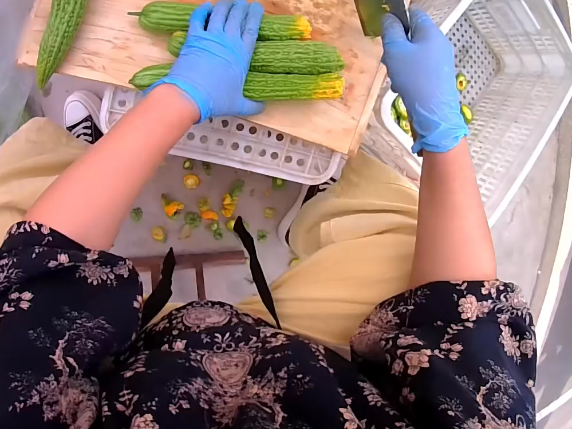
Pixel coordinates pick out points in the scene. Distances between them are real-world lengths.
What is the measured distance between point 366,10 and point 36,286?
1.316 feet

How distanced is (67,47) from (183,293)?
2.041 feet

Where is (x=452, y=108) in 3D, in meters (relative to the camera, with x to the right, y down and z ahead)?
(0.142, -0.094, 0.271)

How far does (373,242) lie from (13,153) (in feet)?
1.919

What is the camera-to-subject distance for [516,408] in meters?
0.198

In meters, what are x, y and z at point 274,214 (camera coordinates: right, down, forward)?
(-0.028, 0.001, 0.856)

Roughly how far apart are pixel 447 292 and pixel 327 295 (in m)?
0.166

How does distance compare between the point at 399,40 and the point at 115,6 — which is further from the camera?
the point at 115,6

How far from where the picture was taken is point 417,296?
31.2 cm

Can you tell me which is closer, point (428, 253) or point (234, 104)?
point (428, 253)

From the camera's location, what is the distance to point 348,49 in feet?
1.444

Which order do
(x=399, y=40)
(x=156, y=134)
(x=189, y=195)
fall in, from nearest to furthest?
(x=399, y=40) < (x=156, y=134) < (x=189, y=195)

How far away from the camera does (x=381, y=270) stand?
16.04 inches

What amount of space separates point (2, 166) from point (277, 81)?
17.56 inches

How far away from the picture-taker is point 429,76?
10.62 inches

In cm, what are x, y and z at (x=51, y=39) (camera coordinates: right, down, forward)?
(-28.4, -21.9, 32.0)

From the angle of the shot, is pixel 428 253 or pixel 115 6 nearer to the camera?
pixel 428 253

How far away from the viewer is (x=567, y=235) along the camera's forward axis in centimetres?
113.2

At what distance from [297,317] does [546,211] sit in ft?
3.838

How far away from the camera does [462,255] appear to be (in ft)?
0.952

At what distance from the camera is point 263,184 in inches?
32.58

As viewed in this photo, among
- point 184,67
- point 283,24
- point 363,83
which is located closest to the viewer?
point 184,67

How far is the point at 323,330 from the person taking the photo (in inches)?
16.34
